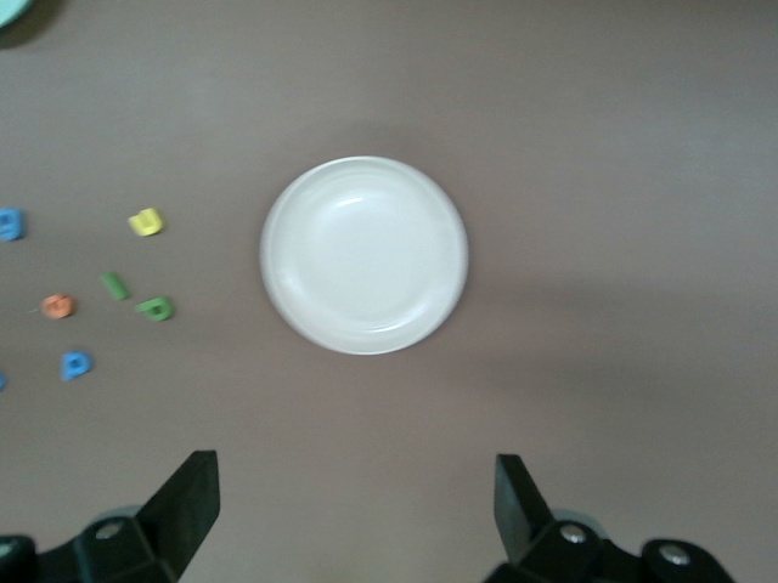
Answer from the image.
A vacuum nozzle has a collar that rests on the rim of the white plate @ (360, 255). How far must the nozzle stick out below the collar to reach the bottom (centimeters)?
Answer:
Approximately 1.8 centimetres.
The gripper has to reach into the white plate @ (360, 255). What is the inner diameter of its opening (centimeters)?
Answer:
Approximately 18.8 centimetres.
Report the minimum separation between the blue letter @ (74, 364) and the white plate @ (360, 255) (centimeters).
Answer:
Approximately 23.4 centimetres.
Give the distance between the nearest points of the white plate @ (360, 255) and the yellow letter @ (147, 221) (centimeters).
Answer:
Approximately 11.0 centimetres.
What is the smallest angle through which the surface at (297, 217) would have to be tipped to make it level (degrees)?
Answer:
Approximately 27 deg.
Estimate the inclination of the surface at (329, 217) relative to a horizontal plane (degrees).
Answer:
Approximately 3 deg.
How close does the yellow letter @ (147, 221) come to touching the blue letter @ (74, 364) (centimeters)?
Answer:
Approximately 15.5 centimetres.
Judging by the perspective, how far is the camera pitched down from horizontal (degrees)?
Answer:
Approximately 77 deg.
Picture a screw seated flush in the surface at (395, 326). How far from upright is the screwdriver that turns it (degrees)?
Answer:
Approximately 21 deg.
